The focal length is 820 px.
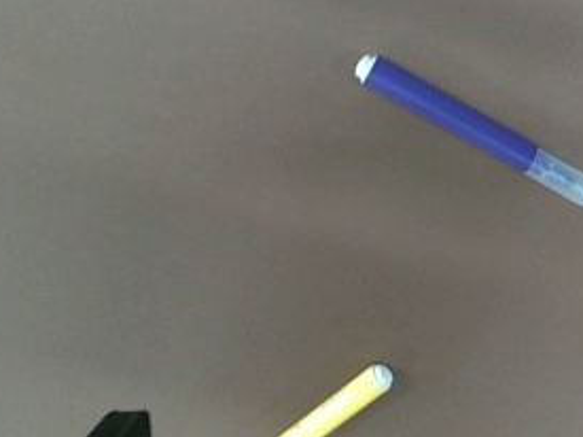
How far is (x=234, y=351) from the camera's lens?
49.2cm

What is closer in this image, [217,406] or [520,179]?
[520,179]

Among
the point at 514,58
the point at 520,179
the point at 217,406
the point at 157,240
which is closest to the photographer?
the point at 514,58

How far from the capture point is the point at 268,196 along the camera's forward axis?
443 mm

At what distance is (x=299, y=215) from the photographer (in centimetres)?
44.4

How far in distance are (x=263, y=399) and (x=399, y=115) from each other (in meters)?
0.19

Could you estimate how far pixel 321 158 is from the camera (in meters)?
0.43

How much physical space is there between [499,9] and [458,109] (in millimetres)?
53

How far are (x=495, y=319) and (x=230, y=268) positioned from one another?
0.15 m

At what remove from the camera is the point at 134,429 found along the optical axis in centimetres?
15.6

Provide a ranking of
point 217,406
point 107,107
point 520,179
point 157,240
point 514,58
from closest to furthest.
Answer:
point 514,58 < point 520,179 < point 107,107 < point 157,240 < point 217,406

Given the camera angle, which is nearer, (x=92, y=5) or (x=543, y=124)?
(x=543, y=124)

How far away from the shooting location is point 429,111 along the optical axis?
1.295 feet

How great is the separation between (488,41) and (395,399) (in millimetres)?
217

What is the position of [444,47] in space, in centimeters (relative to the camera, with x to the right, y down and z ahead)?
(7.3, -8.2, 38.5)

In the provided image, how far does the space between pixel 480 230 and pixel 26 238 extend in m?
0.25

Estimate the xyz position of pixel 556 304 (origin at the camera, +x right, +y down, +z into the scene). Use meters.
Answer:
(0.142, 0.047, 0.432)

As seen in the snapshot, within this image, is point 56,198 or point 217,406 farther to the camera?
point 217,406

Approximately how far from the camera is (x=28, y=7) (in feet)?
1.40

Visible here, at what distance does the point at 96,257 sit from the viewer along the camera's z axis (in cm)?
48.4

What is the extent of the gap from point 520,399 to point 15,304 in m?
0.29

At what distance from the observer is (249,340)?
48.6 cm

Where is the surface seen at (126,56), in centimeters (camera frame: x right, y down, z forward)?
(-8.1, -8.2, 42.7)
